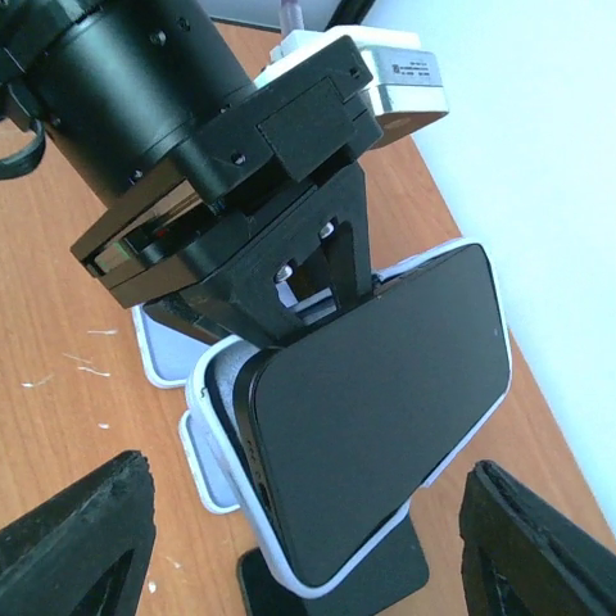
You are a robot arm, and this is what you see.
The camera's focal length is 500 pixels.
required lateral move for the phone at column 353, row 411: right
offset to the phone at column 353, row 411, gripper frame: right 12 mm / down 26 mm / forward 51 mm
